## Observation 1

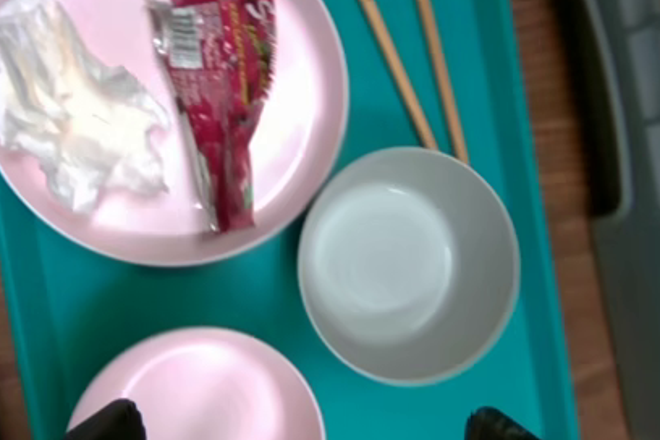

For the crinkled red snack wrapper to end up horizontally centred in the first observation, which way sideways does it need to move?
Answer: right
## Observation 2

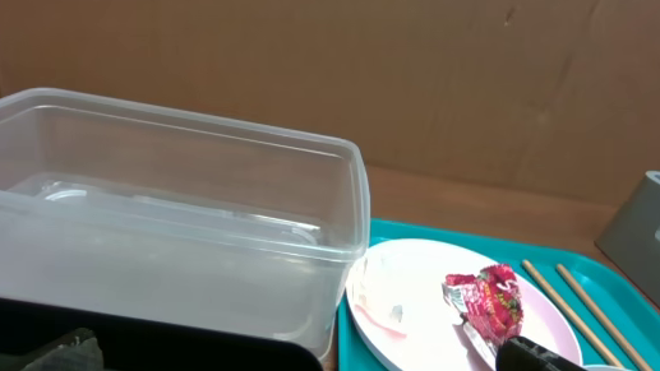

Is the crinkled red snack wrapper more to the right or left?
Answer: right
